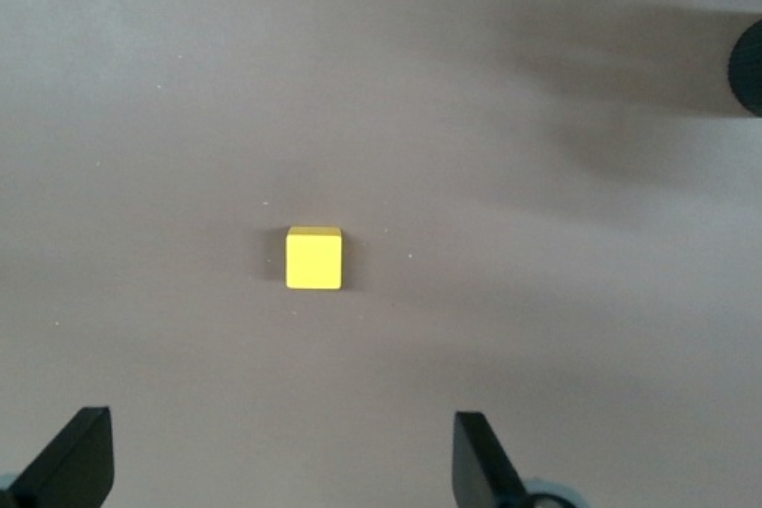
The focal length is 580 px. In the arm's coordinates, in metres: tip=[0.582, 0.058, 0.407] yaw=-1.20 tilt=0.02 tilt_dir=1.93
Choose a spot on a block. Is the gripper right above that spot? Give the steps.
Block: at (313, 257)
Going straight down, the gripper lands at: (318, 233)
Gap right in the image ≈ -0.005 m
Gap up in the image ≈ -0.021 m
Image right, in the arm's axes = (cos(yaw), sin(yaw)) = (cos(-1.20), sin(-1.20)) = (0.362, -0.932)
Image up, in the arm's axes = (-sin(yaw), cos(yaw)) = (0.932, 0.362)
Move = gap right × image right + gap up × image up = -0.005 × (0.362, -0.932) + (-0.021) × (0.932, 0.362) = (-0.021, -0.003) m
New position = tip + move = (0.582, 0.058) + (-0.021, -0.003) = (0.561, 0.055) m
Distance to move = √((-0.021)² + (-0.003)²) = 0.021 m
Lined up (within 0.02 m)? 0.021 ≥ 0.02, so no
